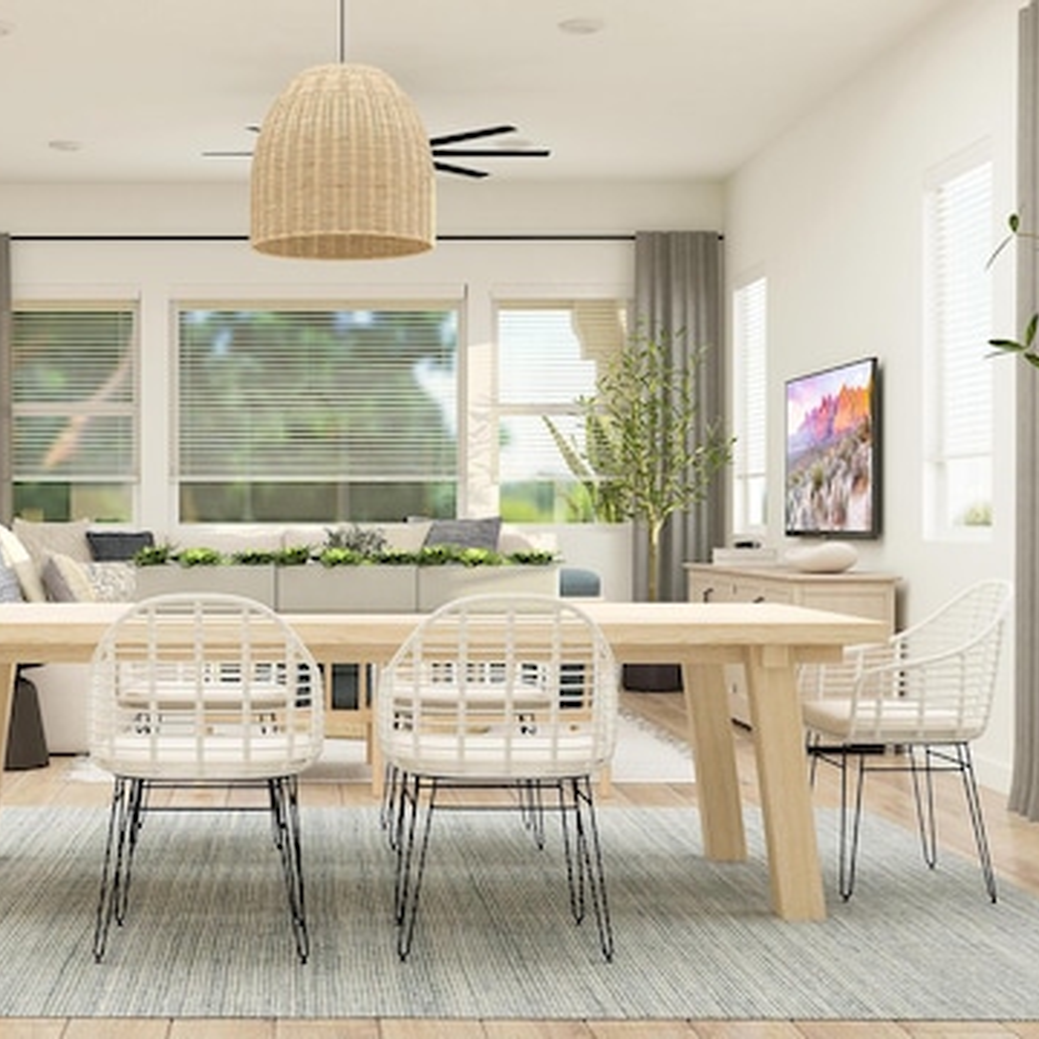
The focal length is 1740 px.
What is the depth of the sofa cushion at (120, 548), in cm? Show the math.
Opposite edges: (87, 545), (154, 545)
Actual size ≈ 35.7 cm
Size in pixels = 154 − 87 = 67 px
Depth = focal length × actual size ÷ size in pixels = 1740 × 35.7 ÷ 67 = 927.1 cm
